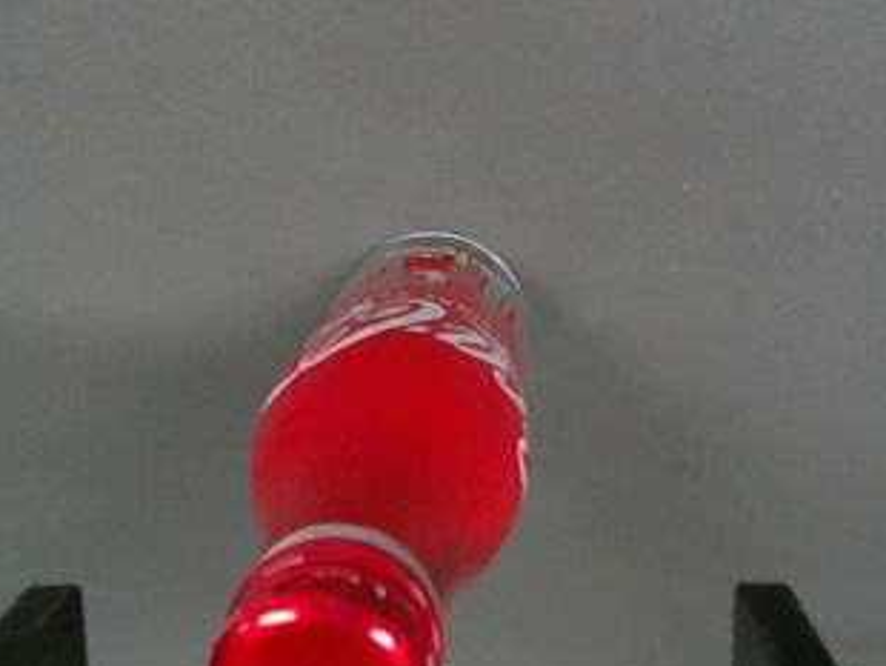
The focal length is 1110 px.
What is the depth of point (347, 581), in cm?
12.6
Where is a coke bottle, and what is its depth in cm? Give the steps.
Location: (387, 447)
Edge pixels: (253, 477), (497, 552)
Span in pixels = sqrt((497 - 253)**2 + (552 - 477)**2) = 255 px
Actual span ~ 4.1 cm
Depth = focal length * actual span / span in pixels = 1110 * 4.1 / 255 = 17.8 cm
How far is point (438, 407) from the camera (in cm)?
18.6
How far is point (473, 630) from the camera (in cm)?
32.7
